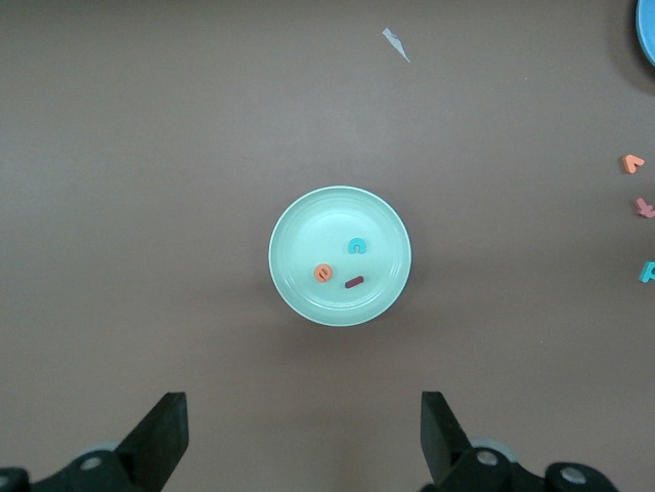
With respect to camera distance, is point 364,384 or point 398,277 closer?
point 398,277

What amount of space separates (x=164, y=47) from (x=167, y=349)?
433 millimetres

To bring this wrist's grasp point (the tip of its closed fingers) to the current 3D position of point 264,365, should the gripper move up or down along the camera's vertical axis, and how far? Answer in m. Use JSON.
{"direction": "down", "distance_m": 0.112}

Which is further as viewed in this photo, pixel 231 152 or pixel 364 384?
pixel 364 384

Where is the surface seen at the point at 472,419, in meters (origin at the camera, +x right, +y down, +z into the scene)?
(0.217, 0.259, 0.605)

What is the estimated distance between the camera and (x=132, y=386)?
61.2cm

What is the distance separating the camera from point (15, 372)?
2.012ft

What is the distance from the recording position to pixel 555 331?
582mm

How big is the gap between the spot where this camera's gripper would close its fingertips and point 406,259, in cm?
40.5

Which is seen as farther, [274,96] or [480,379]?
[480,379]

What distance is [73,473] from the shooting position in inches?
3.93

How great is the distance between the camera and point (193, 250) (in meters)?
0.58

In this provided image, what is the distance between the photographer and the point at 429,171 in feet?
1.82

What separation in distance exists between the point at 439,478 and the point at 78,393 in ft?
2.20

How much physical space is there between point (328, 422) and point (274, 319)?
18.3 cm

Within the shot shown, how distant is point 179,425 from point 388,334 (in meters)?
0.47

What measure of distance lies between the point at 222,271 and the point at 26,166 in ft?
1.05

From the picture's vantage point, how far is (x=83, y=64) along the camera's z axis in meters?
0.55

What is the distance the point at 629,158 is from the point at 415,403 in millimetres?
461

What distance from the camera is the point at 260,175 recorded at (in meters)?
0.56

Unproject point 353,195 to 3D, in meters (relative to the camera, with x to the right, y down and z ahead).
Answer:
(0.031, -0.075, 0.542)

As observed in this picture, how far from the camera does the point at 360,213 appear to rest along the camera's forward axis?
557 mm

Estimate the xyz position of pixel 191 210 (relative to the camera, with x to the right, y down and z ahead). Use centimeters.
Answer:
(-20.0, -5.7, 57.0)

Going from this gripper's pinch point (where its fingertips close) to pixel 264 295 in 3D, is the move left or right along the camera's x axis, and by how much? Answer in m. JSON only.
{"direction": "left", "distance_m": 0.087}

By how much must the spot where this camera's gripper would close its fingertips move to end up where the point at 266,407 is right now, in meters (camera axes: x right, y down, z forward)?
(-0.089, 0.180, 0.446)
